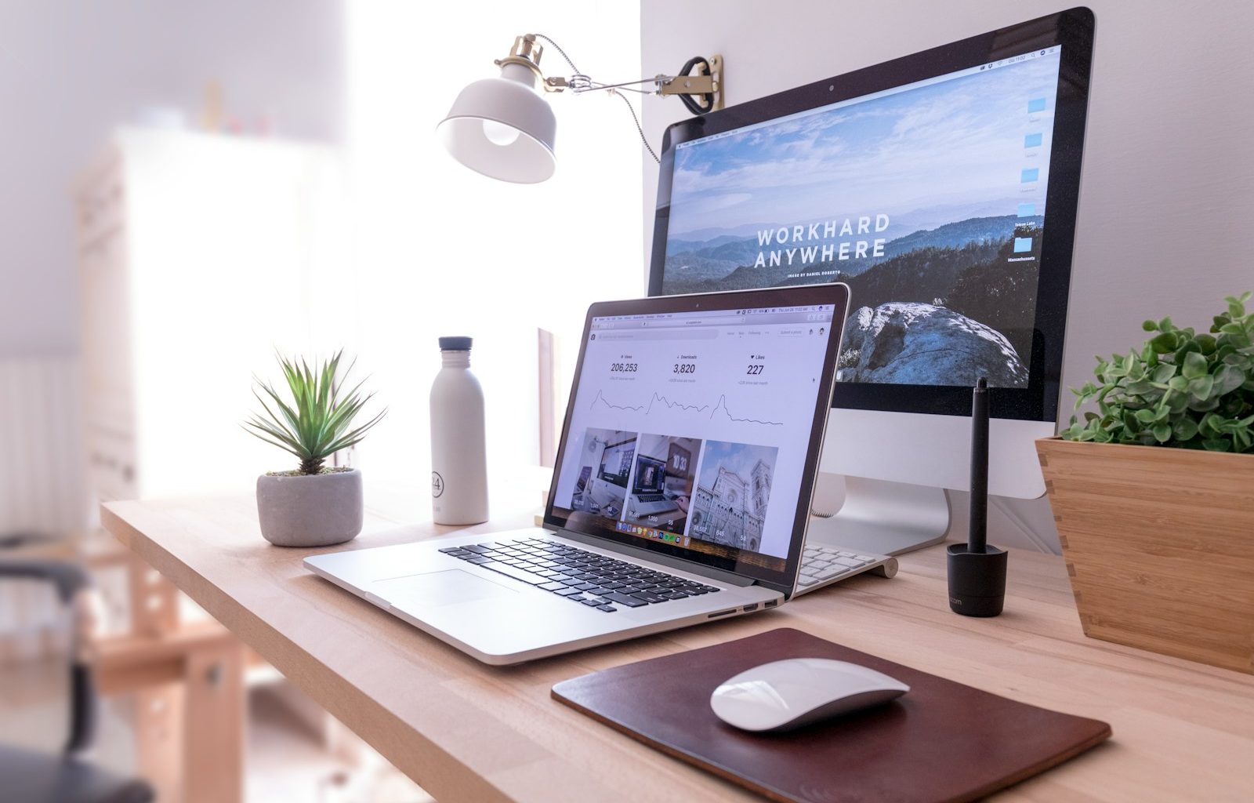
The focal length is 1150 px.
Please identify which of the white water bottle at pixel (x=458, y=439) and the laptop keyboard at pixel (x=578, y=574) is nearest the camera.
laptop keyboard
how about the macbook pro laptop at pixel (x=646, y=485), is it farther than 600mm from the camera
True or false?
True
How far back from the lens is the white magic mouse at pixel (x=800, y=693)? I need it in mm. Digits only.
626
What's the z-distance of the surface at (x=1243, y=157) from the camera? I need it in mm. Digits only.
975
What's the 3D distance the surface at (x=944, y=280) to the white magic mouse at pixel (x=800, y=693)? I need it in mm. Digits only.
470
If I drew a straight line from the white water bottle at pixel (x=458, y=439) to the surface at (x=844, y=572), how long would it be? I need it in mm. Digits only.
432
